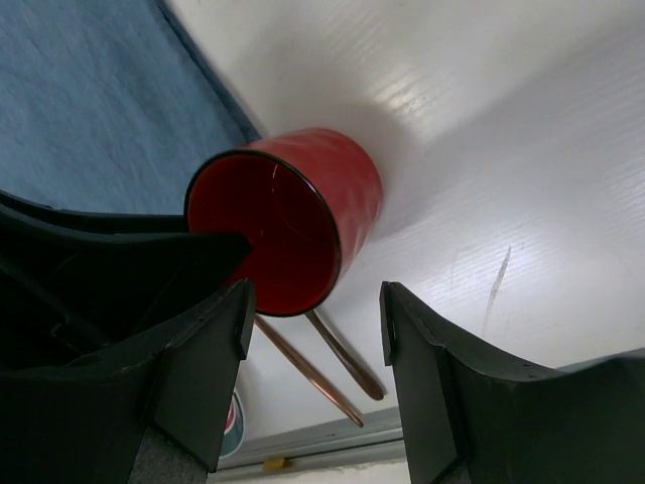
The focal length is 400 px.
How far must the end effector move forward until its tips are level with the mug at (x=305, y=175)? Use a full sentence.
The mug at (x=305, y=175) lies ahead of the gripper tips, along the gripper axis, by 48 millimetres.

